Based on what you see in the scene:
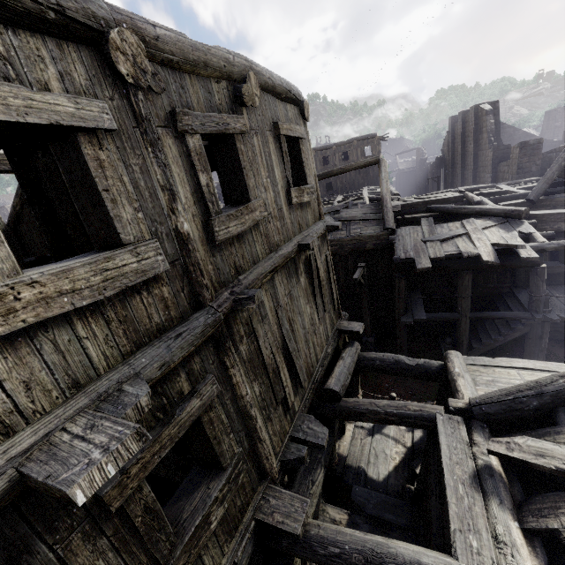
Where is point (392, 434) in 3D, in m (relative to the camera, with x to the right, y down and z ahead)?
(3.09, 4.28, 7.93)

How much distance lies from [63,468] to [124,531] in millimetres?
1237

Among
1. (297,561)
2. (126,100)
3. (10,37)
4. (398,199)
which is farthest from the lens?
(398,199)

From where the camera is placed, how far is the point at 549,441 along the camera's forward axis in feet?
11.5

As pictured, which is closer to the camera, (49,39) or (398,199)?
(49,39)

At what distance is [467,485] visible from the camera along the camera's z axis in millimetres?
3551

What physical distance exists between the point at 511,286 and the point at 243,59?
45.0 feet

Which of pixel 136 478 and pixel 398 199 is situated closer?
pixel 136 478

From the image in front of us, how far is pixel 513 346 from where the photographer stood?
12.6 meters

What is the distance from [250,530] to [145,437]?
2.85 m

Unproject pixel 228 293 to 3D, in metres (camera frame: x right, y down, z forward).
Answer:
(-0.66, 0.14, 3.46)

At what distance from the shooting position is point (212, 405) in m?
3.17

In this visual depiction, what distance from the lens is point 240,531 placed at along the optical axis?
3492 mm

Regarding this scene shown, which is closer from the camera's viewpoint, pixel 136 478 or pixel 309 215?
pixel 136 478

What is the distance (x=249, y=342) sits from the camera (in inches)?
153

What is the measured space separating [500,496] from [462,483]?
39 cm

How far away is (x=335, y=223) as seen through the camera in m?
6.79

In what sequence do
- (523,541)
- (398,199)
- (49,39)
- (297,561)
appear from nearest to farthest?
(49,39) → (523,541) → (297,561) → (398,199)

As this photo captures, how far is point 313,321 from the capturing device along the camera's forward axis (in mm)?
6094

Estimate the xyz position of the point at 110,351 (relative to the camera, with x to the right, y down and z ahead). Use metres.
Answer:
(-1.39, 0.56, 2.29)

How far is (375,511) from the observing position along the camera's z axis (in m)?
6.05

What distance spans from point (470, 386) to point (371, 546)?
3.33 meters

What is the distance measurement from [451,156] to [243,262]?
41.5m
